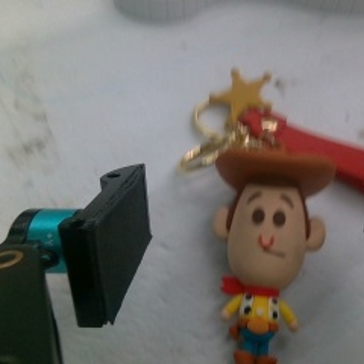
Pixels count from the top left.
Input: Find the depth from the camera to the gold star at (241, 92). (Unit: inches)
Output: 6.1
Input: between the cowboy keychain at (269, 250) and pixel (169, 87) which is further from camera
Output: pixel (169, 87)
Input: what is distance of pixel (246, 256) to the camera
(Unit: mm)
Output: 96
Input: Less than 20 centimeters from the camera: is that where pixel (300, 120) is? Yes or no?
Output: yes
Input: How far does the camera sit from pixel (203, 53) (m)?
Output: 0.183
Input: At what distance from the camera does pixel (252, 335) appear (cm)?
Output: 9.4
